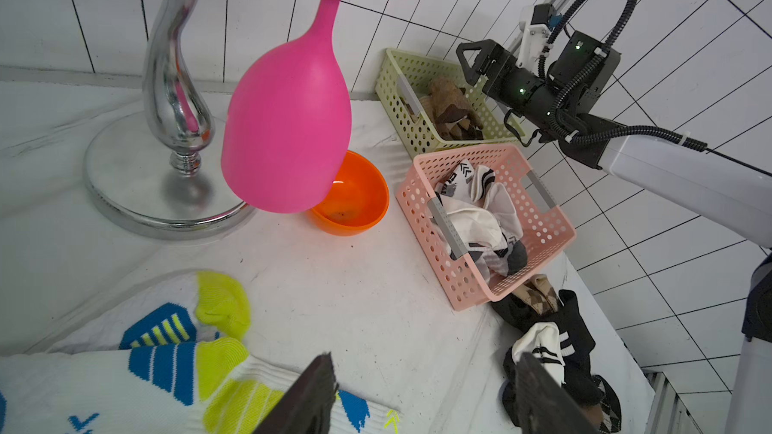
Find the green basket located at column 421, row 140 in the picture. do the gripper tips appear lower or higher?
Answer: lower
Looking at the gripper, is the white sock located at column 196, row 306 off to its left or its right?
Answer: left
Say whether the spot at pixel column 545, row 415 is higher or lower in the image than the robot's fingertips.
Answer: lower
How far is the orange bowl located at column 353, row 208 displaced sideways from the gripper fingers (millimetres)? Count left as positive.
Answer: 82
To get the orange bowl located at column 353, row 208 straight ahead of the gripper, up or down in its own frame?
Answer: down
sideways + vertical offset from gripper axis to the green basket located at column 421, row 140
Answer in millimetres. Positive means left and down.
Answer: [-13, 47]
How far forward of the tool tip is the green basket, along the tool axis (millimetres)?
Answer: 420
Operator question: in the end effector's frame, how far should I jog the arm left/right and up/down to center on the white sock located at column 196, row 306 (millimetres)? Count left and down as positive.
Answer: [194, 105]
